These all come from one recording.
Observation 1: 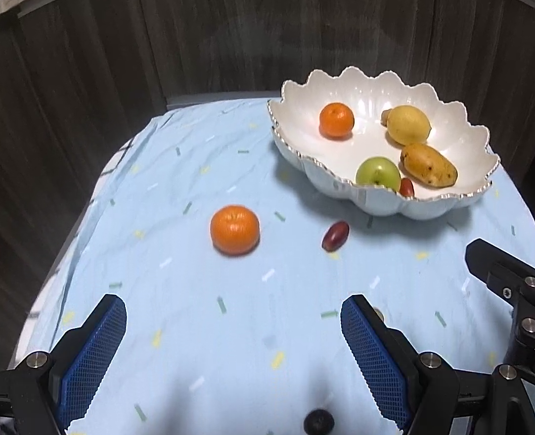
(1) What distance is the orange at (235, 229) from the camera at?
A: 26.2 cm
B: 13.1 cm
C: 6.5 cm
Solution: A
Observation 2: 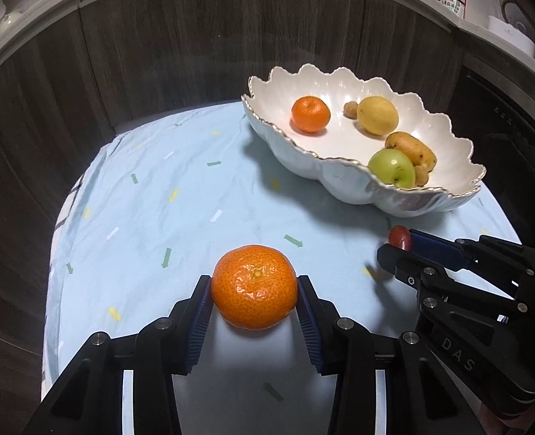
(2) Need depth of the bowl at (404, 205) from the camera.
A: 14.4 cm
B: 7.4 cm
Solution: A
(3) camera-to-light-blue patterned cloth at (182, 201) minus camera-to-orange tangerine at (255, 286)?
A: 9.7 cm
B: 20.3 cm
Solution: A
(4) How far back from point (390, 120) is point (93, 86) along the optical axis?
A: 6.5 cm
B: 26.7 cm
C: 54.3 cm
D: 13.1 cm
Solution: A
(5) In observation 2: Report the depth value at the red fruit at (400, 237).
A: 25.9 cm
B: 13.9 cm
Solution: B
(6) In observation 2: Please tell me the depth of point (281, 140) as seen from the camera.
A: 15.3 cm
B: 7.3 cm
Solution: A
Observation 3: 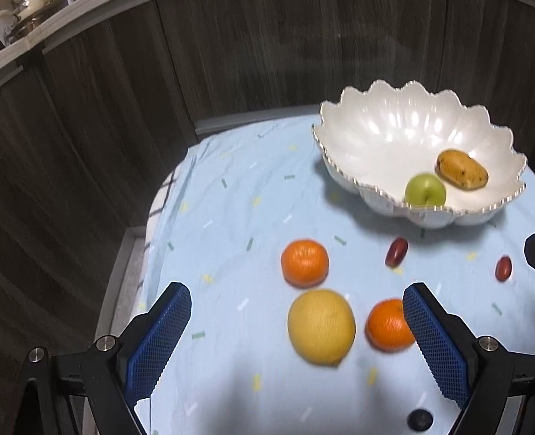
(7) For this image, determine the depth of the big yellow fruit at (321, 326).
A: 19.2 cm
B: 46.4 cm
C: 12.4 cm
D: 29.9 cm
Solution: A
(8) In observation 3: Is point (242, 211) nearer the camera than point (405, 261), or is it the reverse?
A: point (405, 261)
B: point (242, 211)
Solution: A
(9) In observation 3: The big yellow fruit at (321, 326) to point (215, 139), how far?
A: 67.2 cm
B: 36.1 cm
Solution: B
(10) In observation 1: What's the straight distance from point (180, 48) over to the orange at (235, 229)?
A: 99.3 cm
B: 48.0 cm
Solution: B
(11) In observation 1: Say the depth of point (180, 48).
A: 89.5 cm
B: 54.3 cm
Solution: B
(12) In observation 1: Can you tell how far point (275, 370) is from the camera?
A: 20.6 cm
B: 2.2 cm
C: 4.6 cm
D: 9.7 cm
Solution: A
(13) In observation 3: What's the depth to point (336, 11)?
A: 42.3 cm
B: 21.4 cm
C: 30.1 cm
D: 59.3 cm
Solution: A
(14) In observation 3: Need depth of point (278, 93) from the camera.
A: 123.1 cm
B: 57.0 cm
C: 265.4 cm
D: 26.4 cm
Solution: B
